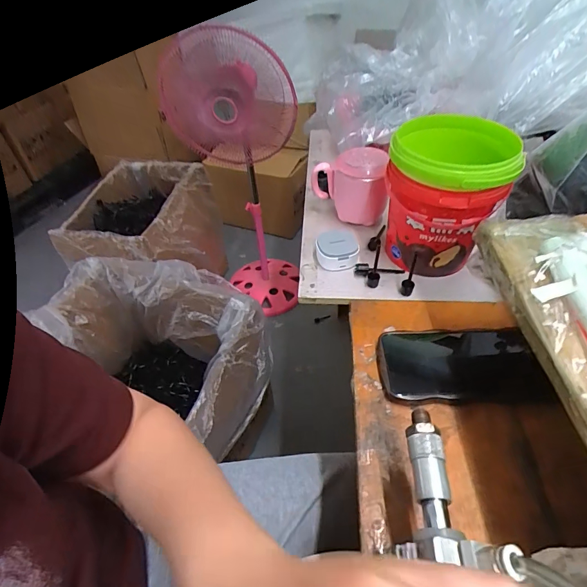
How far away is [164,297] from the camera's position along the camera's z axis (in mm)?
801

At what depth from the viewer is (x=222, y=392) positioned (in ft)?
2.19

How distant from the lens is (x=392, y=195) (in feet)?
1.45

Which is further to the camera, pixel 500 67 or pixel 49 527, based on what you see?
pixel 500 67

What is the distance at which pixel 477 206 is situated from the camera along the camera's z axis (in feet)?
1.26

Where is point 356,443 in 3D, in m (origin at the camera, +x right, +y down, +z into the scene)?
(0.057, 0.134, 0.333)

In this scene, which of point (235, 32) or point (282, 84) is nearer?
point (235, 32)

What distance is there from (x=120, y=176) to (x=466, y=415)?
136.6 cm

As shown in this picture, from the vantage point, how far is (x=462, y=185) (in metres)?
0.36

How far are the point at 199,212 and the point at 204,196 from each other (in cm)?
6.6

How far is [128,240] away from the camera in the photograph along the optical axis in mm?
1009

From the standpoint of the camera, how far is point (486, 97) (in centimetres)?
48.4

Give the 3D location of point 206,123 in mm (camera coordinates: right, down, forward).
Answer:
(-225, -438, 964)

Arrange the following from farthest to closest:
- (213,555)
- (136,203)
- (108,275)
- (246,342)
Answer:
(136,203) → (108,275) → (246,342) → (213,555)

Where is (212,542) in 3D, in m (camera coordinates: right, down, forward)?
(-0.040, 0.124, 0.185)

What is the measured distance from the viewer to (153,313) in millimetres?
888

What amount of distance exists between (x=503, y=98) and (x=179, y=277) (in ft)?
2.18

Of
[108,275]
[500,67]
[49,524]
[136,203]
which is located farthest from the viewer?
[136,203]

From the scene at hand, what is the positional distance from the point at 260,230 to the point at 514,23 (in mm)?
1021

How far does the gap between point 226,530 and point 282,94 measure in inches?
41.28

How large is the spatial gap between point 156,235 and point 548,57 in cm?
94.6

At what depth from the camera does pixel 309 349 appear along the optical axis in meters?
1.29

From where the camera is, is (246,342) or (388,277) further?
(246,342)
